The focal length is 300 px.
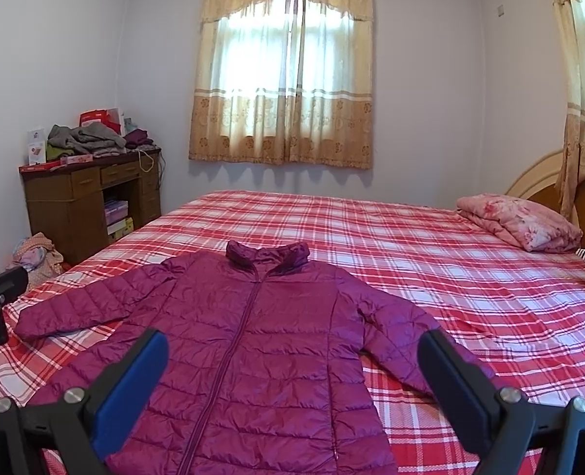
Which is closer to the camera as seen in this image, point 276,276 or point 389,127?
point 276,276

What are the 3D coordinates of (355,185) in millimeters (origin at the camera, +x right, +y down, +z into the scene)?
(500, -414, 2313)

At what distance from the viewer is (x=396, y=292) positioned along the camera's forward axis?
59.9cm

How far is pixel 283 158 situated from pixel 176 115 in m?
1.023

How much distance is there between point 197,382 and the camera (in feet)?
1.051

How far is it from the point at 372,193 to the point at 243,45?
159.8 cm

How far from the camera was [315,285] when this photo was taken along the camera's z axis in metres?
0.549

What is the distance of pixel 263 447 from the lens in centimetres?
23.8

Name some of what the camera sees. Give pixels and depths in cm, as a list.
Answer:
- pink folded quilt (518, 220): 94.2 cm

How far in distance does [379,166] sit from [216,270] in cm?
194.2

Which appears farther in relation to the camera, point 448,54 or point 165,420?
point 448,54

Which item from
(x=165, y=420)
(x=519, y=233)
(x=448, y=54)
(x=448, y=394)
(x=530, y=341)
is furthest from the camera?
(x=448, y=54)

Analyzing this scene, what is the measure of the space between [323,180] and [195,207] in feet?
4.442

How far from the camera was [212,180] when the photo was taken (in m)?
2.423

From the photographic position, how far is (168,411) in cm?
27.1

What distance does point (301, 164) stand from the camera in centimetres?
231.7

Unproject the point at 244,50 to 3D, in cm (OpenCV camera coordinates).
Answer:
(-37.6, -149.7, 200.9)

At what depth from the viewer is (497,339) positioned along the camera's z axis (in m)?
0.421
